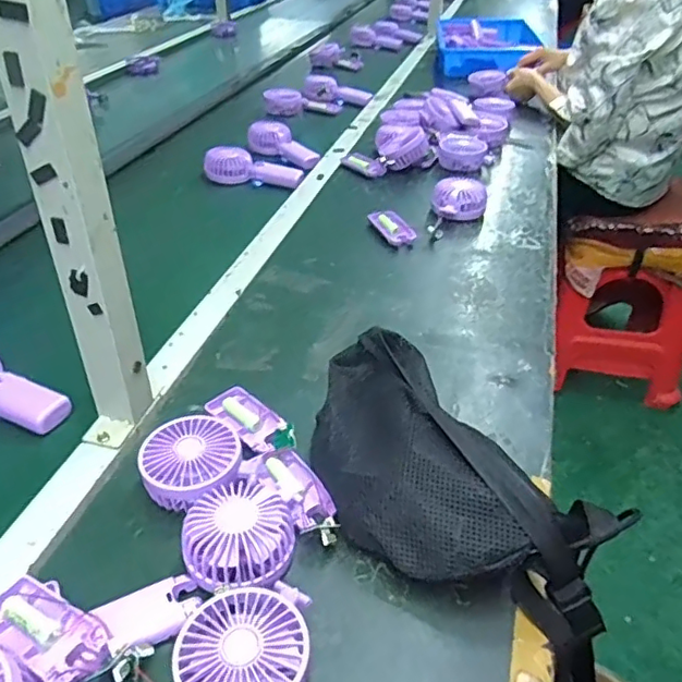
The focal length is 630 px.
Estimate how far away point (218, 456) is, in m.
0.561
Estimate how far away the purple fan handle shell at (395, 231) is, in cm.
95.8
